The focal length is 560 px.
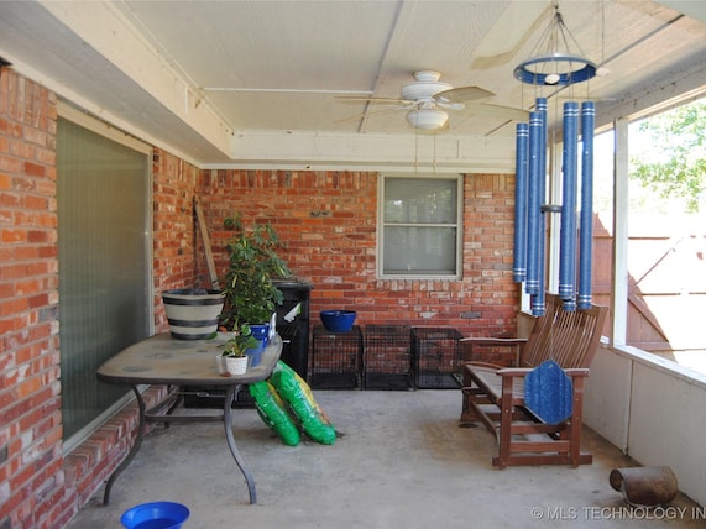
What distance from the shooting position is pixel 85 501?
2.98 m

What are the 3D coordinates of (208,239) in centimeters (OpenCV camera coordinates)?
(-140, -25, 549)

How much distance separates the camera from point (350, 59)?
125 inches

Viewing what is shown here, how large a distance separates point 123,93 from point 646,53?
2.83 metres

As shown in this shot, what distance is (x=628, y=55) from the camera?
3112mm

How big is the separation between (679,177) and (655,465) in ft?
14.9

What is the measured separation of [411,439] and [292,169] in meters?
2.95

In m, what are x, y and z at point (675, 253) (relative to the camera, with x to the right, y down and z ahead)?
(3.18, -0.10, 5.50)

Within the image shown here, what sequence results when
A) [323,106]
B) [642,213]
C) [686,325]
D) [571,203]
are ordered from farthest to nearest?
[642,213] → [686,325] → [323,106] → [571,203]

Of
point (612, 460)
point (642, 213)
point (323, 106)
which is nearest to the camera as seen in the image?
point (612, 460)

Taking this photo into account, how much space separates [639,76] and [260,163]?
11.4ft

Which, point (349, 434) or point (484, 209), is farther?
point (484, 209)

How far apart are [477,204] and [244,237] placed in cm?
262

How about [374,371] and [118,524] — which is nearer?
[118,524]

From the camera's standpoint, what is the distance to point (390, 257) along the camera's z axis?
593 centimetres

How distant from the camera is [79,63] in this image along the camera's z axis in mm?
2467

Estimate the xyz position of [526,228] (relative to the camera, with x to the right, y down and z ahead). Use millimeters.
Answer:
(734, -155, 2379)

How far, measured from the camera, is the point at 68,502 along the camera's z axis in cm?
278

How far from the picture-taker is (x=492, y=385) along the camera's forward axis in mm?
3879

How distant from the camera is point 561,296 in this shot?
7.39 ft

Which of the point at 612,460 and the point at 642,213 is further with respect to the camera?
the point at 642,213

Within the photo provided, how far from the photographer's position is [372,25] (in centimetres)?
269

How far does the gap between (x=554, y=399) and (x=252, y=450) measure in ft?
6.50
